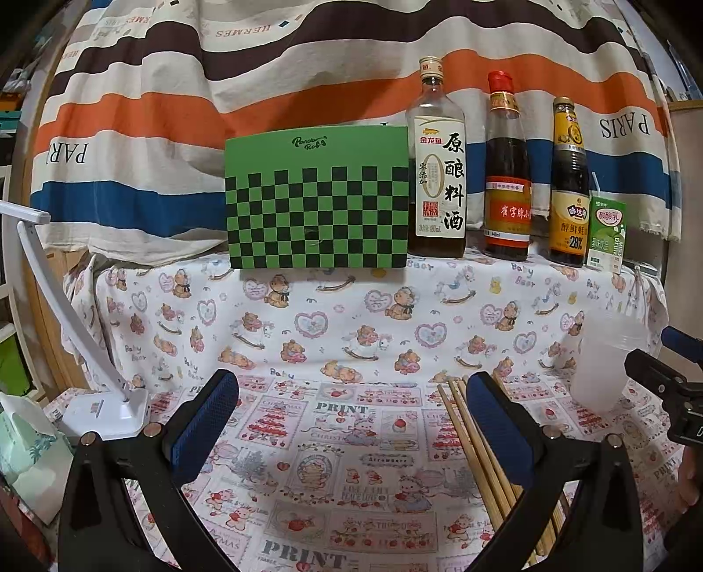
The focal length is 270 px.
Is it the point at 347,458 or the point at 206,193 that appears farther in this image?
the point at 206,193

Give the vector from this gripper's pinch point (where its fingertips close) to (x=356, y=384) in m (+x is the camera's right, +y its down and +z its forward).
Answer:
(0.009, 0.073, 0.178)

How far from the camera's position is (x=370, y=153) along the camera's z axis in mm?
212

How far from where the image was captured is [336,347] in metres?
0.298

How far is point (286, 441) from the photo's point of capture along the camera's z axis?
0.215 metres

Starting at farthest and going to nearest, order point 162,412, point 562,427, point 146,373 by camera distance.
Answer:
point 146,373 → point 162,412 → point 562,427

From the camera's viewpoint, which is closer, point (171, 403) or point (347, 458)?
point (347, 458)

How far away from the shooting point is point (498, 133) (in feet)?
0.831

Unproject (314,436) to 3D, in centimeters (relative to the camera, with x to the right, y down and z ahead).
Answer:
(-3.3, 13.2, 22.4)

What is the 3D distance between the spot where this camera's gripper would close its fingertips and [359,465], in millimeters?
123

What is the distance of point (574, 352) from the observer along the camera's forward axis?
11.28 inches

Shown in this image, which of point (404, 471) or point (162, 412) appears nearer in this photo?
point (404, 471)

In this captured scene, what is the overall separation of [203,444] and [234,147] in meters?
0.245

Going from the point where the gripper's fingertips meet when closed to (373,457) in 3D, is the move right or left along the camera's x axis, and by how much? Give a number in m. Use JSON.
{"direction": "right", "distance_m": 0.021}

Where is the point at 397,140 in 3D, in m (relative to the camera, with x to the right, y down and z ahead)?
(0.042, -0.134, 0.207)

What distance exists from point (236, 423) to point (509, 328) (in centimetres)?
32.3

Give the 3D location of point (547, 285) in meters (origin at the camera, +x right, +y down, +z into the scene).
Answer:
(0.239, -0.010, 0.263)

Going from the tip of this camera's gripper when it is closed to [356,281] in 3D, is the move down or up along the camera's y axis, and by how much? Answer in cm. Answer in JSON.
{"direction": "up", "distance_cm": 4.7}

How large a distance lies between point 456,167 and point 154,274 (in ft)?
1.276

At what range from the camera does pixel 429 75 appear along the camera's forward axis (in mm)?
233

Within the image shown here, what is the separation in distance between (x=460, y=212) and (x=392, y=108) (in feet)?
0.620

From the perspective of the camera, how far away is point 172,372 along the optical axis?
329mm

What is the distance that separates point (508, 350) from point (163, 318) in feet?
1.485

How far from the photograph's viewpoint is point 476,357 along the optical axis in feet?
0.972

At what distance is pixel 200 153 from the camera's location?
26.7 centimetres

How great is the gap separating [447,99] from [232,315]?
0.359 m

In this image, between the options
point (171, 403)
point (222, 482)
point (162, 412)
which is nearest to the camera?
point (222, 482)
